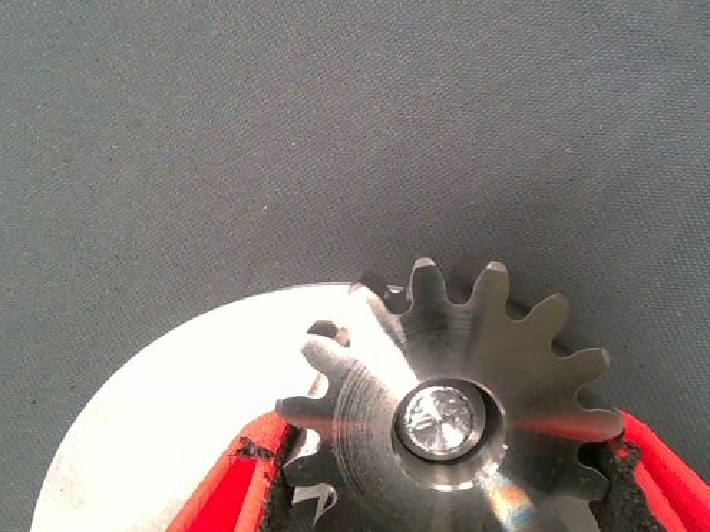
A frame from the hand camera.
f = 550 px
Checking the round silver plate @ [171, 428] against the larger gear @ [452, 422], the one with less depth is the larger gear.
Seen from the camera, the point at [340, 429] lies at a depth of 7.7 cm.
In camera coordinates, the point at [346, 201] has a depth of 11.2 cm.
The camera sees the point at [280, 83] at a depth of 11.3 cm.
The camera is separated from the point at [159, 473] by 10.8 cm.
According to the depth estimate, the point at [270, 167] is 11.2 cm from the camera.
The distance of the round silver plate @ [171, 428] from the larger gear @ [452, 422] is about 5.9 cm.
